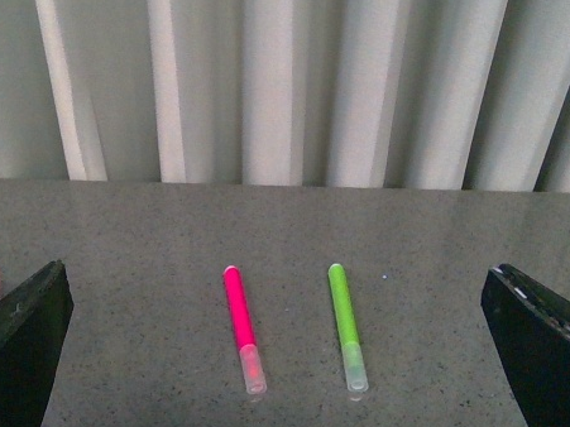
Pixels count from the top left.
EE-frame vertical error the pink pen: Down 26.2 centimetres.
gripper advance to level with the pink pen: 23.2 centimetres.
